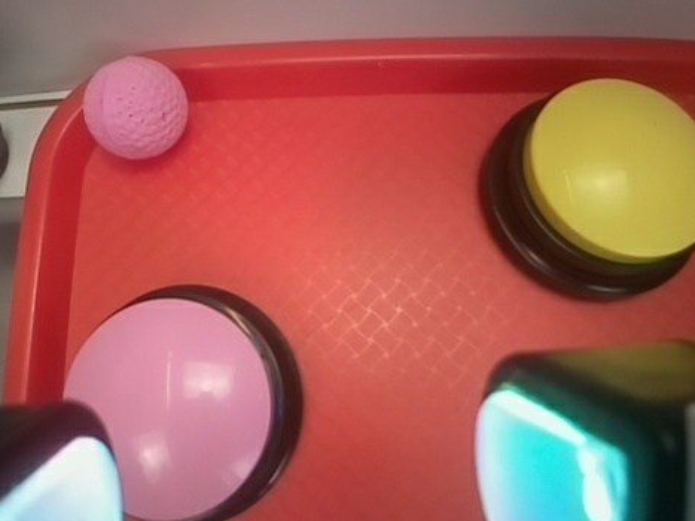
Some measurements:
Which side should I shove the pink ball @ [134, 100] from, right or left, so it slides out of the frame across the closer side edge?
right
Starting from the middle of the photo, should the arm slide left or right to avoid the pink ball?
right
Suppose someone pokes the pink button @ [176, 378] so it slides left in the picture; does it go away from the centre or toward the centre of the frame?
away from the centre
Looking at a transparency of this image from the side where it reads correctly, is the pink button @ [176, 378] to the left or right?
left
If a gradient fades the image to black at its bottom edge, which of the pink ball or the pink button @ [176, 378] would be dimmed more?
the pink button
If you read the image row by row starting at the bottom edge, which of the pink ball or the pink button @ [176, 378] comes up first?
the pink button
